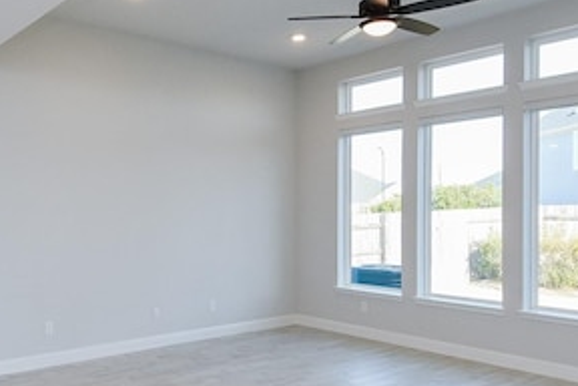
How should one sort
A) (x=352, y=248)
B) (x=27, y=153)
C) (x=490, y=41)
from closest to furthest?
(x=27, y=153)
(x=490, y=41)
(x=352, y=248)

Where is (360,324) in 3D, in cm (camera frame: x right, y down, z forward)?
(80, 157, 705)

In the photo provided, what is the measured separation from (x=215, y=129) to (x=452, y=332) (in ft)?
11.1

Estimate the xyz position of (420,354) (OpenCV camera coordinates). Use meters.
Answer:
(1.31, 1.68, 6.21)

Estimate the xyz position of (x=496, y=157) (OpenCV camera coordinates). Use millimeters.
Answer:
(1988, -328, 6150)

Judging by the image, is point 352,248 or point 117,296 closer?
point 117,296

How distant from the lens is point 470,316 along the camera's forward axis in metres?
6.13

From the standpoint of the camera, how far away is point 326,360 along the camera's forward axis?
5816 millimetres

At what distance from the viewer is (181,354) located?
19.2 ft

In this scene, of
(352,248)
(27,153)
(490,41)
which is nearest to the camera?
(27,153)

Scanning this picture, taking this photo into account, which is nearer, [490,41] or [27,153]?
[27,153]

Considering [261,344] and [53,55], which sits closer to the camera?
[53,55]

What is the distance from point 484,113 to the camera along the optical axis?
6.16 m

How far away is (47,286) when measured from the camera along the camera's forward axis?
5.24 metres

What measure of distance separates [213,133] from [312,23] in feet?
5.77

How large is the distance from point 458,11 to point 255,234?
10.8ft

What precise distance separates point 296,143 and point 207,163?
153 centimetres

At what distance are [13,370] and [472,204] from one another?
189 inches

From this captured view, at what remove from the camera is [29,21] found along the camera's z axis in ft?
12.5

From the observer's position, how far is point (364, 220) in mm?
7326

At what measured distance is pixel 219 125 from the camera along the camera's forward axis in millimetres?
6915

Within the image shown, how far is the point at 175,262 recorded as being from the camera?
636 cm

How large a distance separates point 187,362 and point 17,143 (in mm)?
2632
